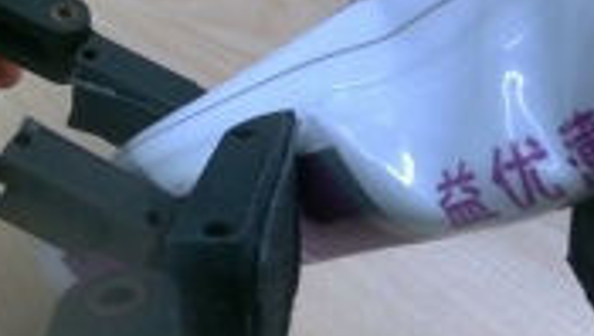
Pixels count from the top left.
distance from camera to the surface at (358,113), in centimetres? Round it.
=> 9 cm
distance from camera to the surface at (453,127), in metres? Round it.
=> 0.08 m
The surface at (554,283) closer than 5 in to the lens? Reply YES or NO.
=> NO
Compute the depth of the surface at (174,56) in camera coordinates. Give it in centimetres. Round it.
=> 35 cm
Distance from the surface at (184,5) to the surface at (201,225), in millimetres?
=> 308 mm
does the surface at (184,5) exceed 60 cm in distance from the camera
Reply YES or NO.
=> NO
